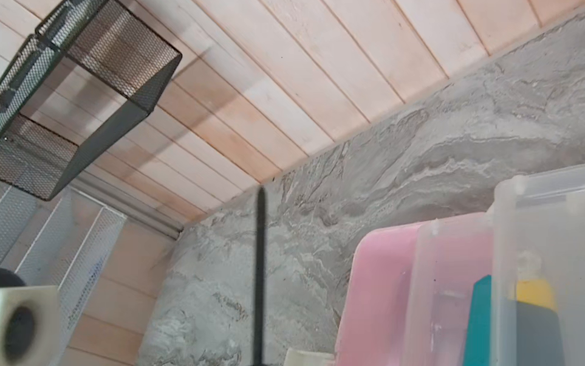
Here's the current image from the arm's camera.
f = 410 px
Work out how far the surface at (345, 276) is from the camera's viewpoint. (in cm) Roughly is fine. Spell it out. fifty centimetres
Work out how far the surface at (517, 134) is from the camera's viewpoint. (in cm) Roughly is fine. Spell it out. forty centimetres
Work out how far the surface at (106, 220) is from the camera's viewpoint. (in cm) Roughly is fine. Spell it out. eighty-three centimetres
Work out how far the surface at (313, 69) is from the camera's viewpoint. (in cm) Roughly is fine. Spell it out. sixty-one centimetres
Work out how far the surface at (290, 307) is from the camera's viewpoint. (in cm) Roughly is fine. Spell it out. fifty-six centimetres
